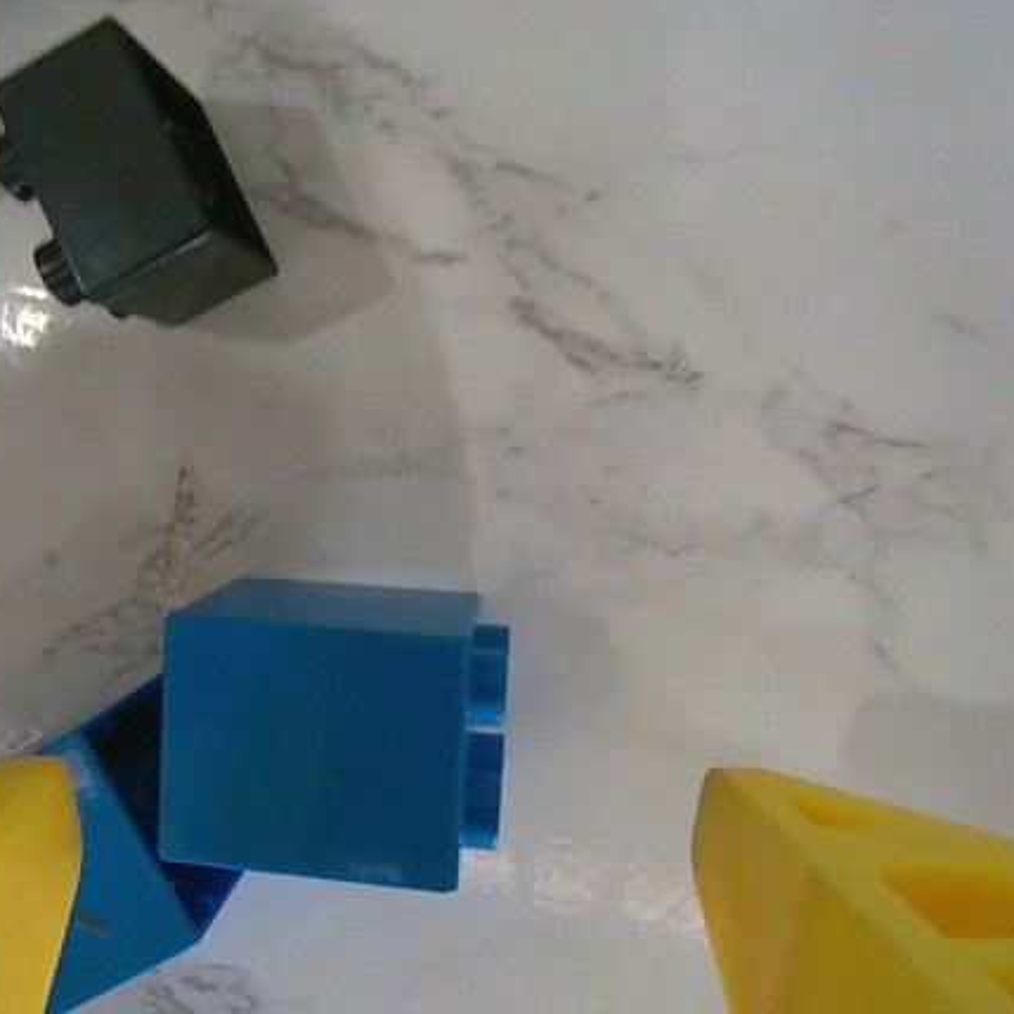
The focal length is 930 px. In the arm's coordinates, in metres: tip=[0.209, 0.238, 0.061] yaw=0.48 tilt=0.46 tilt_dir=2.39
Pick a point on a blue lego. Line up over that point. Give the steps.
Blue lego: pixel (332, 712)
Where the gripper would land: (413, 758)
Offset right in the image ~ -0.010 m
Offset up in the image ~ 0.005 m
Image right, in the arm's axes = (cos(yaw), sin(yaw)) = (cos(0.48), sin(0.48)) = (0.887, 0.462)
Image up, in the arm's axes = (-sin(yaw), cos(yaw)) = (-0.462, 0.887)
Move = offset right * image right + offset up * image up = -0.010 * (0.887, 0.462) + 0.005 * (-0.462, 0.887) = (-0.011, 0.000) m
Goal = tip + move = (0.209, 0.238) + (-0.011, 0.000) = (0.198, 0.238) m
Distance to move = sqrt((-0.011)**2 + 0.000**2) = 0.011 m
Lined up before moving (within 0.02 m)? 0.011 < 0.02, so yes
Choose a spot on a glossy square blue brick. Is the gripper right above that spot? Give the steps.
Glossy square blue brick: pixel (143, 908)
Where the gripper would land: (413, 758)
Offset right in the image ~ -0.035 m
Offset up in the image ~ -0.021 m
Image right, in the arm's axes = (cos(yaw), sin(yaw)) = (cos(0.48), sin(0.48)) = (0.887, 0.462)
Image up, in the arm's axes = (-sin(yaw), cos(yaw)) = (-0.462, 0.887)
Move = offset right * image right + offset up * image up = -0.035 * (0.887, 0.462) + (-0.021) * (-0.462, 0.887) = (-0.021, -0.035) m
Goal = tip + move = (0.209, 0.238) + (-0.021, -0.035) = (0.188, 0.203) m
Distance to move = sqrt((-0.021)**2 + (-0.035)**2) = 0.041 m
Lined up (within 0.02 m)? 0.041 >= 0.02, so no
